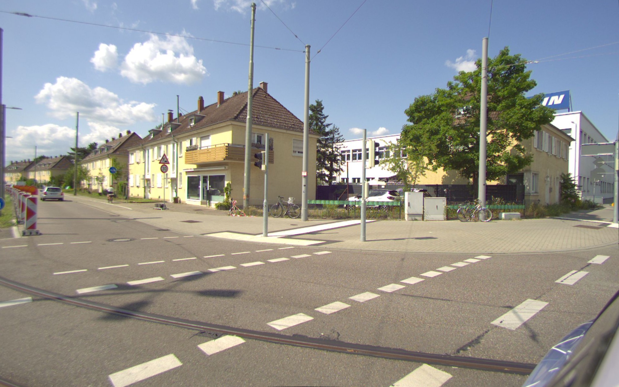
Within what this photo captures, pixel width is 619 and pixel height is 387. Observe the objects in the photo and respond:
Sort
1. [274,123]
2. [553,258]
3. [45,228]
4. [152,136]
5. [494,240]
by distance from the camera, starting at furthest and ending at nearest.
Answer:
[152,136] → [274,123] → [45,228] → [494,240] → [553,258]

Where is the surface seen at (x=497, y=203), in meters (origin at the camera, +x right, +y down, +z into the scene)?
(10.07, 0.72, 16.75)

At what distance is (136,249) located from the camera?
8.36 m

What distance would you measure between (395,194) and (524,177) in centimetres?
883

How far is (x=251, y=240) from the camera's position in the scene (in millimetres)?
10346

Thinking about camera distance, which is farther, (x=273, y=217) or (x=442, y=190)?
(x=442, y=190)

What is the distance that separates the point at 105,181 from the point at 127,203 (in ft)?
97.4

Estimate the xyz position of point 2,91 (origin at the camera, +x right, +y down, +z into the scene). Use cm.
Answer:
(-1435, -447, 1517)

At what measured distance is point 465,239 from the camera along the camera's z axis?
10448 millimetres

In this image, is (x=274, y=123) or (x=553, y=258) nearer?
(x=553, y=258)

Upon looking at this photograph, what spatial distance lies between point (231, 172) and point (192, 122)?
1059cm

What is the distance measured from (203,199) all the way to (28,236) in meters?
17.6

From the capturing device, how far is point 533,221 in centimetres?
1532

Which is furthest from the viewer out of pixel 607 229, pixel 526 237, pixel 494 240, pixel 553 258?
pixel 607 229

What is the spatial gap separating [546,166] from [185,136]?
29067mm

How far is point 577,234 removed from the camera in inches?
462

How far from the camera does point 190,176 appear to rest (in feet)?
95.5

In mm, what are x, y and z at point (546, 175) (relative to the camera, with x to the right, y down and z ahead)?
(17066, -980, 22680)

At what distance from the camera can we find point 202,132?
27052 millimetres

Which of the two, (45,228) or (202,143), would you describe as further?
(202,143)

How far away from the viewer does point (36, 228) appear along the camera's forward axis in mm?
11735

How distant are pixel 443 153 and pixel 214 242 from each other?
13.9m

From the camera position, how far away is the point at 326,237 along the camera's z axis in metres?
10.7
